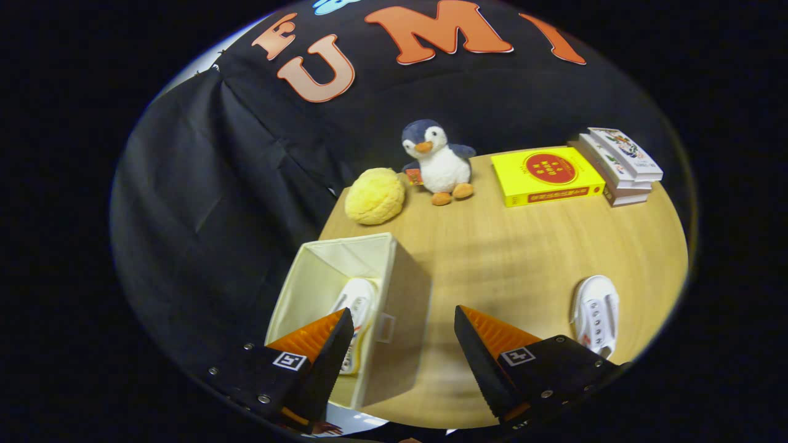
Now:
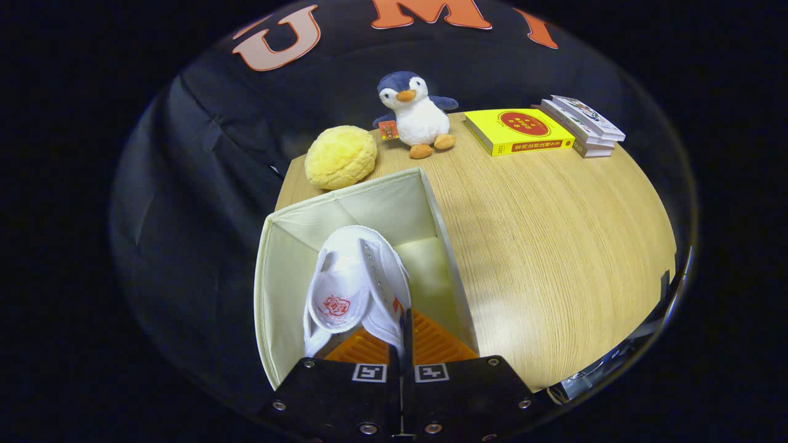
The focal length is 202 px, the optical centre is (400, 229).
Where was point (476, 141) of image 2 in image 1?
[497, 189]
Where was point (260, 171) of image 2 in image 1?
[319, 192]
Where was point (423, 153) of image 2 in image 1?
[442, 201]
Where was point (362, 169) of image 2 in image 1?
[387, 212]
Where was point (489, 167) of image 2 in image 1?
[499, 219]
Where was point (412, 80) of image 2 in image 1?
[428, 130]
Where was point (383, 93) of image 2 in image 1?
[404, 144]
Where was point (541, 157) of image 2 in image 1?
[559, 208]
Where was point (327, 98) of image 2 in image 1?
[375, 135]
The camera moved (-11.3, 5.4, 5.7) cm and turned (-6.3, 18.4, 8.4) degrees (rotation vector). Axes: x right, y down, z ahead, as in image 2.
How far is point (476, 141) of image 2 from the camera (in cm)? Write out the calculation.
Same point in image 1: (497, 189)
Lens distortion: too large to triangulate
Depth by eye: about 40.5 cm
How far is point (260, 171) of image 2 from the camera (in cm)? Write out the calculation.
Same point in image 1: (319, 192)
Lens distortion: too large to triangulate
Depth by eye: about 65.3 cm
